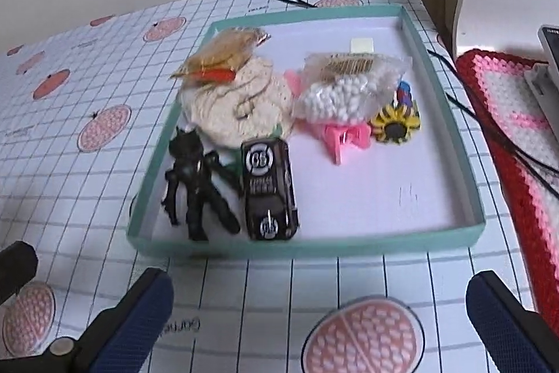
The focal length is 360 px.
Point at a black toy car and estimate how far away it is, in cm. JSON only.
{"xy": [269, 191], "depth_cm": 21.7}
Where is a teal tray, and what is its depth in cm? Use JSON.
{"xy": [449, 130], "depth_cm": 26.2}
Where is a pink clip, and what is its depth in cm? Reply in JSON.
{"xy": [345, 139], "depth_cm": 26.7}
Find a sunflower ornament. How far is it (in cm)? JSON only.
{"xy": [395, 124], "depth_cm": 25.6}
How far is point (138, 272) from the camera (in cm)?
22.3
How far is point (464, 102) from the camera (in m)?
0.313
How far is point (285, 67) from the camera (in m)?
0.358
